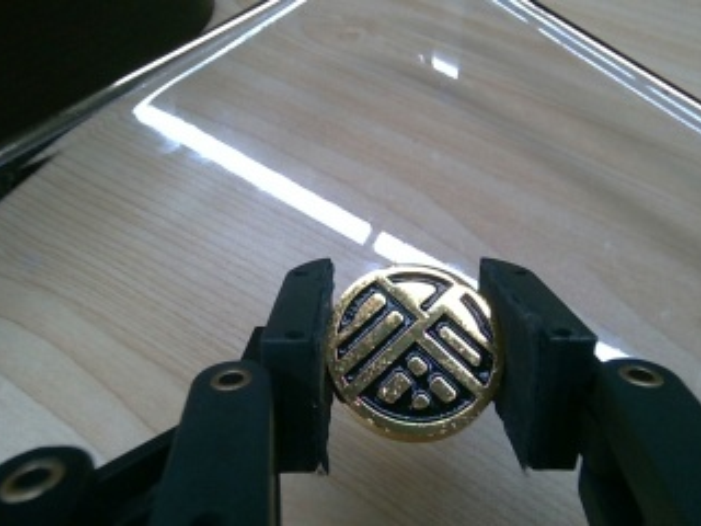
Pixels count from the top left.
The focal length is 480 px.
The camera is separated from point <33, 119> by 0.170 m.
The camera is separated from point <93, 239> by 0.163 m.
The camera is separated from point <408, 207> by 0.168 m.
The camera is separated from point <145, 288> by 0.154 m.
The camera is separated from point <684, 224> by 0.162 m.
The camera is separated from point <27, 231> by 0.166 m.
